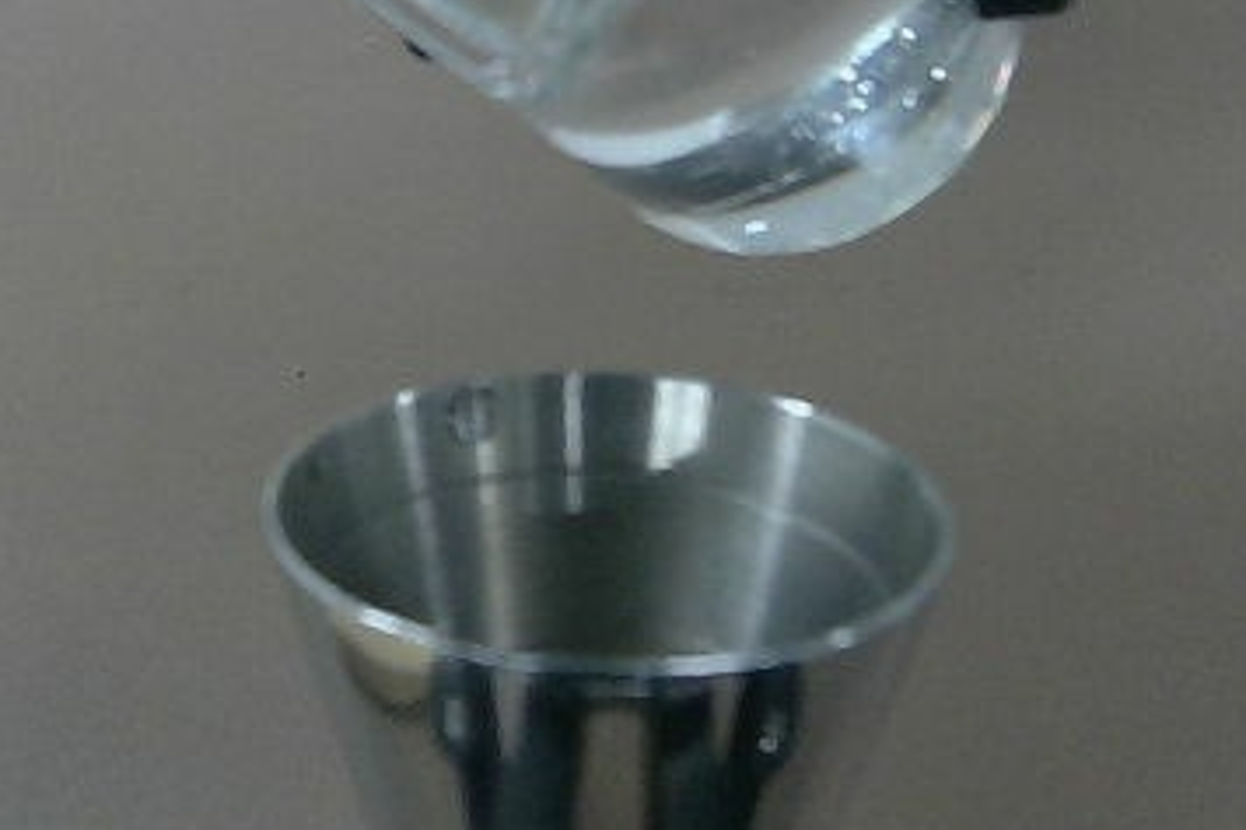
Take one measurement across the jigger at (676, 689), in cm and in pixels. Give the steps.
Physical size ≈ 3.9 cm
Edges: (323, 689), (890, 689)
Apparent size = 890 − 323 = 567 px
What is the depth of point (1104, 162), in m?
0.427
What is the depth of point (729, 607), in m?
0.141
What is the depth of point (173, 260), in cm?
46.0
